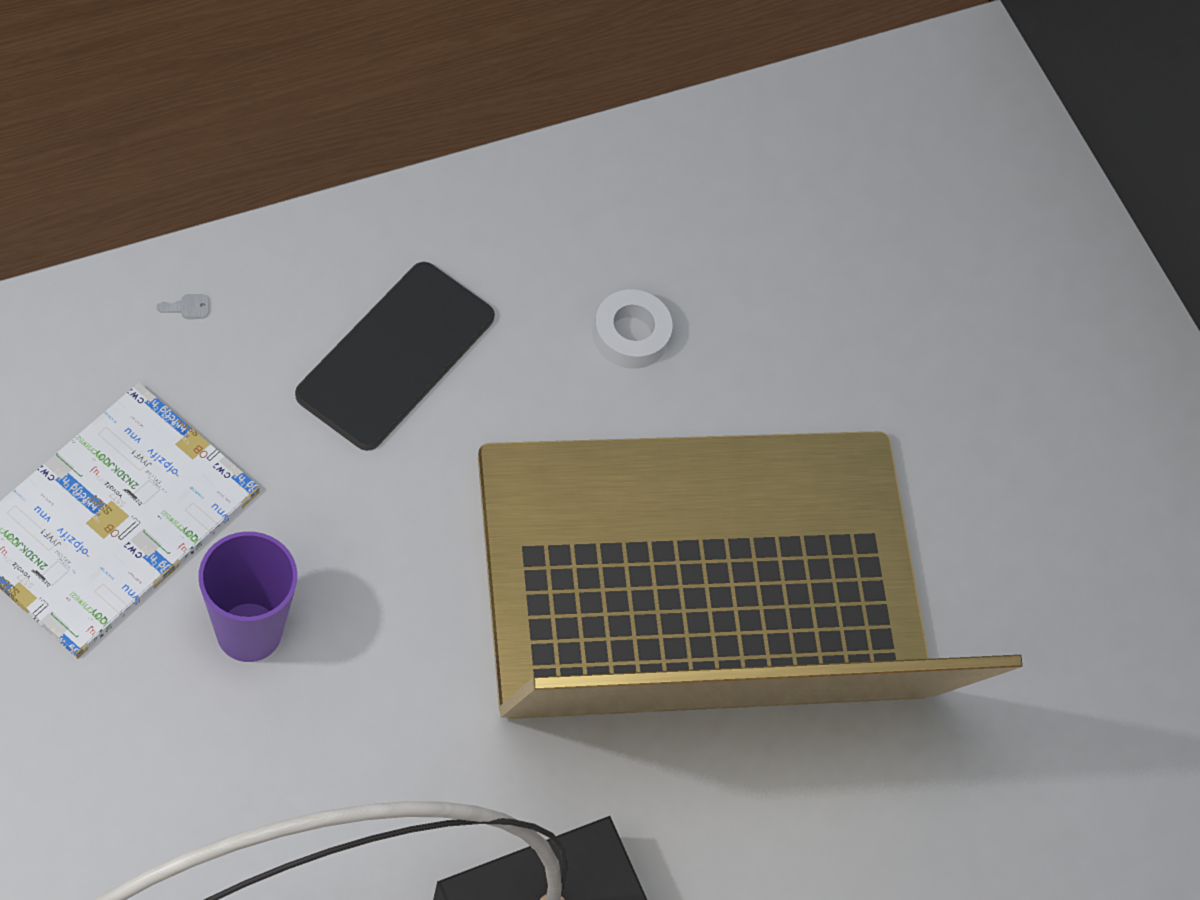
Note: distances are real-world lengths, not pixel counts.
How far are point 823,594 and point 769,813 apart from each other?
0.169 m

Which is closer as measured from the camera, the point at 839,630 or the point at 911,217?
the point at 839,630

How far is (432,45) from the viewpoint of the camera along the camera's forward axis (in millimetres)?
2691

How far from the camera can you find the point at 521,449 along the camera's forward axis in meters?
1.687

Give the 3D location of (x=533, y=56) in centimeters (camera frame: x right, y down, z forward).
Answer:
(-7.9, -46.5, 270.3)

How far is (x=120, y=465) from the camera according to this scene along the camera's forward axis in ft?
5.384

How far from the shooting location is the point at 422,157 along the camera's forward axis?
261.7 cm

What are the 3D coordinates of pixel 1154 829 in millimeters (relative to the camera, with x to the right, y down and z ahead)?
(394, 270, 1626)

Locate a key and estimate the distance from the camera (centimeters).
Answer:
(187, 306), 171.5 centimeters

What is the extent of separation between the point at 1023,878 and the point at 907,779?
0.104 meters

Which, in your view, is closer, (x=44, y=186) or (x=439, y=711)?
(x=439, y=711)

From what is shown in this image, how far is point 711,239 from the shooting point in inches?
71.17

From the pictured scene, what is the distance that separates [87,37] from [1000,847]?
1545 mm

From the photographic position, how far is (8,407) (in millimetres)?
1662

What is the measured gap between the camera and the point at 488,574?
1641 millimetres

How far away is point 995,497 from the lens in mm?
1733

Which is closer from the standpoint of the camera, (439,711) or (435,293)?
(439,711)

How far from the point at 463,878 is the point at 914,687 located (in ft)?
1.087
